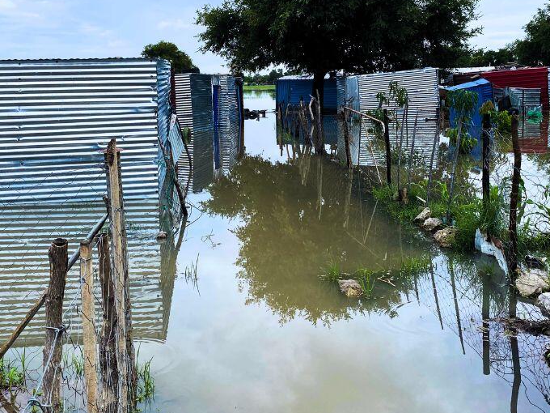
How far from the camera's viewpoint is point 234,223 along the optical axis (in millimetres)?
11229

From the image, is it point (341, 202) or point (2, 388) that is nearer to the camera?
point (2, 388)

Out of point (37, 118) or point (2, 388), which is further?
point (37, 118)

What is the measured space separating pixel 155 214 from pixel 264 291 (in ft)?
12.9

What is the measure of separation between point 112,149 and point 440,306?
4.26 m

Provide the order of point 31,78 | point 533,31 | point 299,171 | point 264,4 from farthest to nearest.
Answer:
1. point 533,31
2. point 264,4
3. point 299,171
4. point 31,78

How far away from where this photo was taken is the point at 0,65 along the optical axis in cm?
1114

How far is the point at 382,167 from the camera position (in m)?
15.4

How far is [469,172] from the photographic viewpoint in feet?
48.1

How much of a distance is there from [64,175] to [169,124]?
11.5ft

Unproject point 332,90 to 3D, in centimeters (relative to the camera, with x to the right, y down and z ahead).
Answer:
(328, -671, 3818)

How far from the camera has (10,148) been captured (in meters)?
11.4

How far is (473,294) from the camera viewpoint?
23.6ft

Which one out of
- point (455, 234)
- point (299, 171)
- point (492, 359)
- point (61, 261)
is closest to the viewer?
point (61, 261)

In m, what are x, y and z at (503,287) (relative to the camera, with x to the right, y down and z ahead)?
(2.46, 0.88, 7.23)

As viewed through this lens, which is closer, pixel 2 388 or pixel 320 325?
pixel 2 388

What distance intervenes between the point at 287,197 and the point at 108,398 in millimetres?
9661

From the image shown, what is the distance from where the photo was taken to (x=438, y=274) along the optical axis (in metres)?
7.86

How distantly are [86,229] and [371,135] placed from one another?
13800 millimetres

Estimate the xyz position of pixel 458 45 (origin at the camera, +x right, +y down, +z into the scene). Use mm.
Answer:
(9677, -8504, 35365)

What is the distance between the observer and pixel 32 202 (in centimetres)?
1137

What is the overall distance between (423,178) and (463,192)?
9.41 ft

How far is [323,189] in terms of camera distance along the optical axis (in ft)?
45.7
